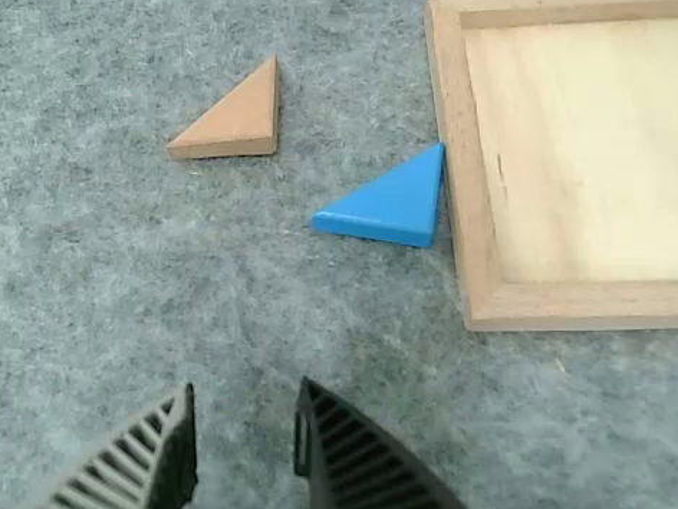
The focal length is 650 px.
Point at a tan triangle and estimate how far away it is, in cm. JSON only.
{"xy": [239, 122], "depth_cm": 20.4}
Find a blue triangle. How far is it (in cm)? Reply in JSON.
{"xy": [394, 204], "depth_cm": 18.7}
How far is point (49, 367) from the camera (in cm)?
18.3
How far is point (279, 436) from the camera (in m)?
0.17
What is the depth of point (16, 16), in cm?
24.9
